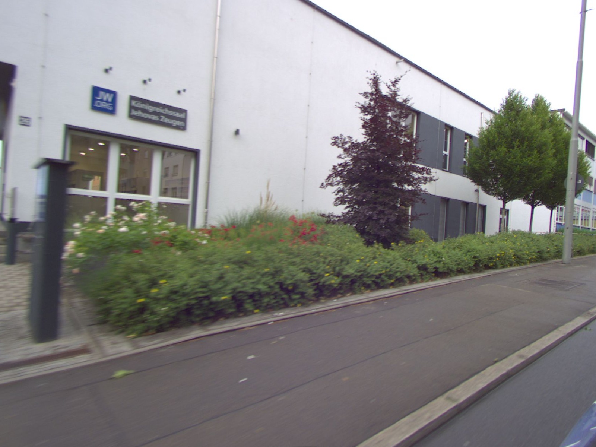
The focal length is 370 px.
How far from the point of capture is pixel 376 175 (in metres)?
11.1

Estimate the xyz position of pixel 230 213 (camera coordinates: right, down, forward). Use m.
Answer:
(-1.85, -0.27, 10.21)

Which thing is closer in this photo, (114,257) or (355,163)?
(114,257)

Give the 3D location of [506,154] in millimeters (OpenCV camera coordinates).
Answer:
(9651, -3068, 16786)

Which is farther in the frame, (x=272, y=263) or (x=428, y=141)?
(x=428, y=141)

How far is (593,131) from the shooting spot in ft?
119

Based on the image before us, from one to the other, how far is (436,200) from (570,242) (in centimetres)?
707

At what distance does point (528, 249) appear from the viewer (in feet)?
36.9

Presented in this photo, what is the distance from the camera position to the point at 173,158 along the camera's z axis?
1497 centimetres

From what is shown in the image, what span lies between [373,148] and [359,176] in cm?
95

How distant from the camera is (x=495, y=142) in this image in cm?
1726

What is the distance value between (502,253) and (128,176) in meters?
17.4

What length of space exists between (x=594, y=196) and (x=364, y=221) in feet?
130

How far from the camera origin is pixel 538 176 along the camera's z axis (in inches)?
662

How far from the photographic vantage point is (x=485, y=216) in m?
24.9

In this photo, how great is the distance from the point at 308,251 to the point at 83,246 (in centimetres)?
363

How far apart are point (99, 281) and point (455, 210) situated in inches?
823

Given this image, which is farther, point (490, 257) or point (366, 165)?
point (366, 165)

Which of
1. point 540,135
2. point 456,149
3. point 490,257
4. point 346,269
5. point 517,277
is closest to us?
point 346,269

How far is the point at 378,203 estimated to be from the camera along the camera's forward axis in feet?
35.6

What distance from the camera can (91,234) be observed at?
595 cm

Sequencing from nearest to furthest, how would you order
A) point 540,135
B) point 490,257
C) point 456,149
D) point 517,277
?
1. point 517,277
2. point 490,257
3. point 540,135
4. point 456,149

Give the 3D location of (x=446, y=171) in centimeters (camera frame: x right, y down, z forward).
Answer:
(862, -292, 2114)
